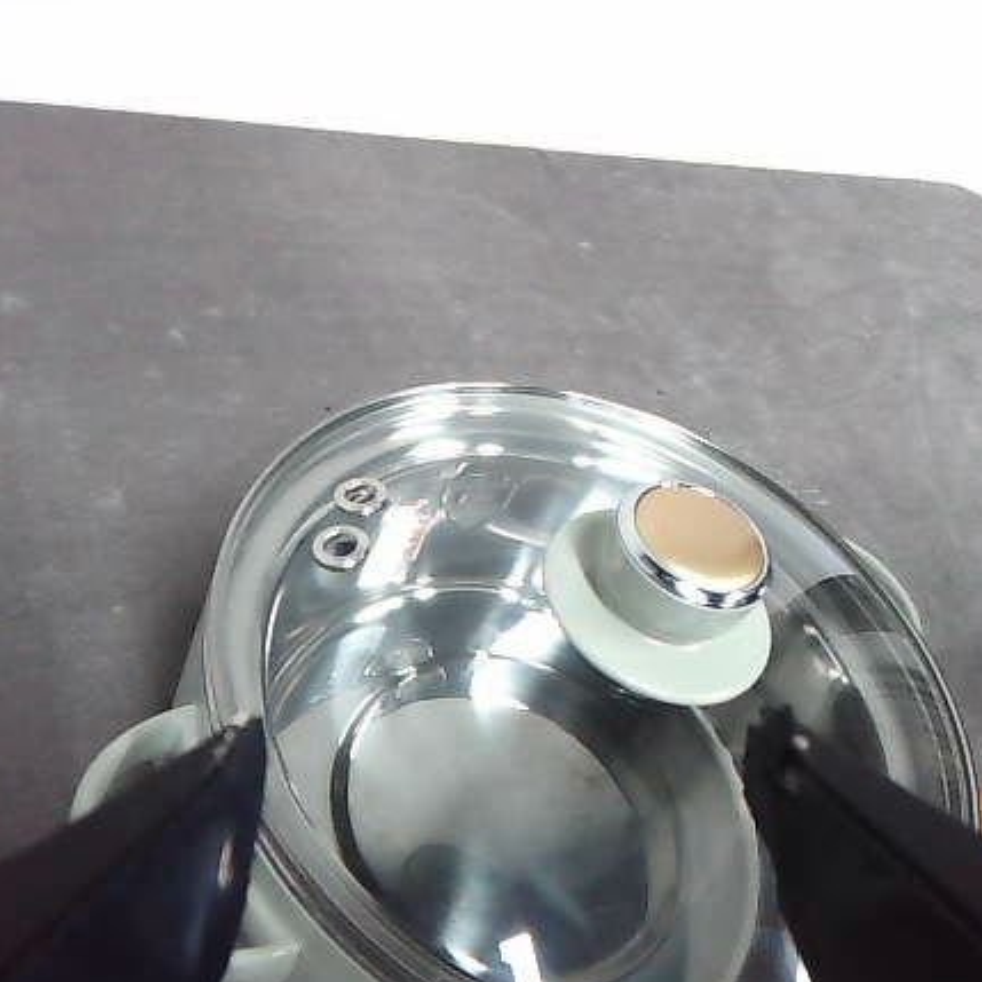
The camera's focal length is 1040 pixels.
Is the gripper more to the left than the knob at 669,587 is? (Y/N)
Y.
How far does the lid at 584,719 sit from the gripper fingertips? Round it.
31 centimeters.
How far is the knob at 669,587 beyond where the jaws currently end, along the gripper axis? Round it.
13 centimeters.
